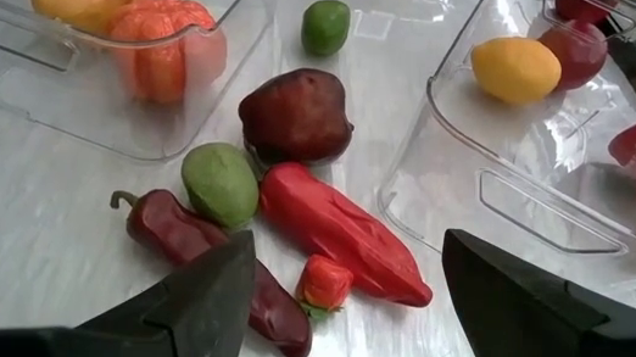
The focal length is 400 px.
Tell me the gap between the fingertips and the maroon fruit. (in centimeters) Around 15.1 cm.
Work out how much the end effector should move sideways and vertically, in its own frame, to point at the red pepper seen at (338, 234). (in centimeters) Right: 0.4 cm, down: 5.8 cm.
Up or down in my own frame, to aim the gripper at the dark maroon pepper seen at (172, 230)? Down.
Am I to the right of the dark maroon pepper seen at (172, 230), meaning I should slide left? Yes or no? Yes.
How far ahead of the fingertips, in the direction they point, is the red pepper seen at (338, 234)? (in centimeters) Around 11.7 cm.
